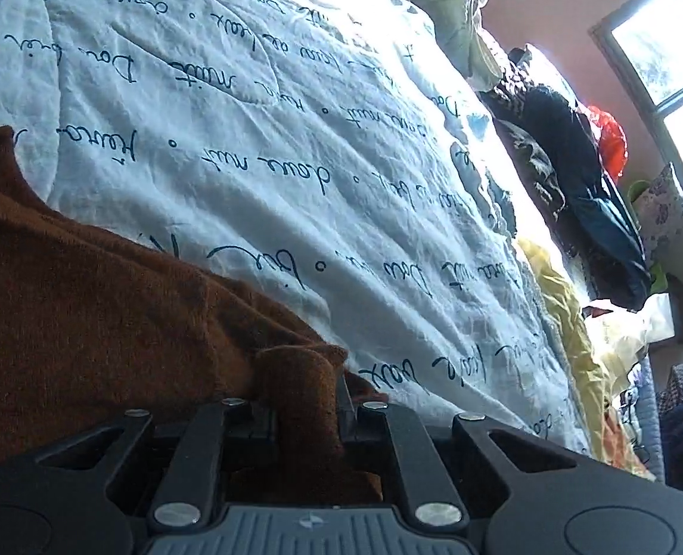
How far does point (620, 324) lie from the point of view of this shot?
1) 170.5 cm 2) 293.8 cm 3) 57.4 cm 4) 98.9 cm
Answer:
3
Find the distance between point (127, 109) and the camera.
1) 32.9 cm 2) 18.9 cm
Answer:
2
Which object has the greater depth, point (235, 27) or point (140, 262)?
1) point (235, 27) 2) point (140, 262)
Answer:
1
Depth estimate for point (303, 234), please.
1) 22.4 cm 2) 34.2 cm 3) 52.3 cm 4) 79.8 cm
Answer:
1
